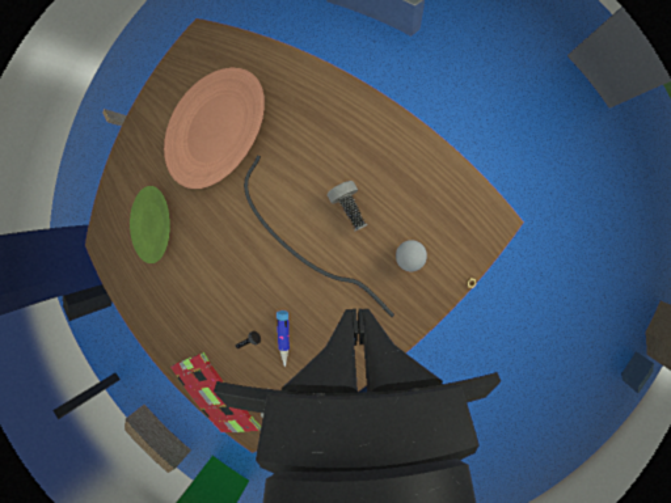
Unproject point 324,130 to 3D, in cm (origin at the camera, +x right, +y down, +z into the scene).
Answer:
(-1.6, -17.3, 30.3)

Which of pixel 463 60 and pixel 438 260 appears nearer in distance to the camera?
pixel 438 260

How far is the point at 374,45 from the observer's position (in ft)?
2.902

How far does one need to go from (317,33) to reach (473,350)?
6.360 feet

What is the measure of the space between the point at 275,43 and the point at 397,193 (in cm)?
34.9

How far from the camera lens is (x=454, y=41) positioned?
79.5 cm

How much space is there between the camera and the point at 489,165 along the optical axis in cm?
88.3

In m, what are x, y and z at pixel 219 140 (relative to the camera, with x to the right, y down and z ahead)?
(-0.194, -0.185, 0.330)

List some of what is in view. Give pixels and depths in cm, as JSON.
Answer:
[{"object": "bolt", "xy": [347, 202], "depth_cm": 28.5}, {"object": "book", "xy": [201, 389], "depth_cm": 41.0}, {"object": "marker", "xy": [283, 334], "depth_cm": 33.7}, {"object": "ball", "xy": [410, 256], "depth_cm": 26.8}, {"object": "plate", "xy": [214, 127], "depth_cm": 32.9}]

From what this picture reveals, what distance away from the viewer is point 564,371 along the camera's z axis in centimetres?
89.5

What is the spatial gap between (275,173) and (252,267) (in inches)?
5.85

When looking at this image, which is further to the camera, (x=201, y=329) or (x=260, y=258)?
(x=201, y=329)

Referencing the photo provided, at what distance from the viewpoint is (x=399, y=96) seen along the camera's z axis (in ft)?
2.998

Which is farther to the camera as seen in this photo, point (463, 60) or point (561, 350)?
point (561, 350)

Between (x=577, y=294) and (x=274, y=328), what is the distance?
1611 mm

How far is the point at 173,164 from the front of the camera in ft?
1.101

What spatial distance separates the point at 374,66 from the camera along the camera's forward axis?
907mm

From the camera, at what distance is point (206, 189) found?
1.145ft
